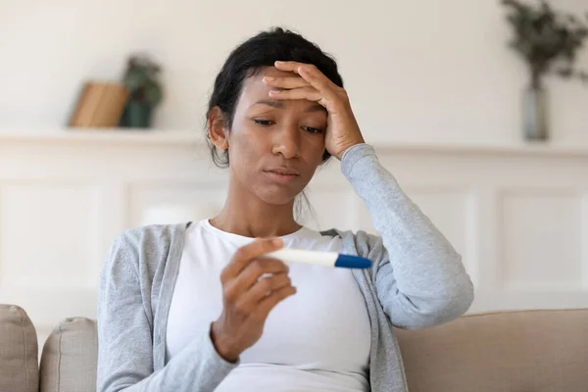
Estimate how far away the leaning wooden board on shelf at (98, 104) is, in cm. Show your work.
Edges: (69, 126), (125, 86)
Actual span ~ 25.9 cm
Span in pixels = sqrt((125 - 69)**2 + (126 - 86)**2) = 69 px
Focal length ~ 790 px
Depth = focal length * actual span / span in pixels = 790 * 25.9 / 69 = 296.5 cm
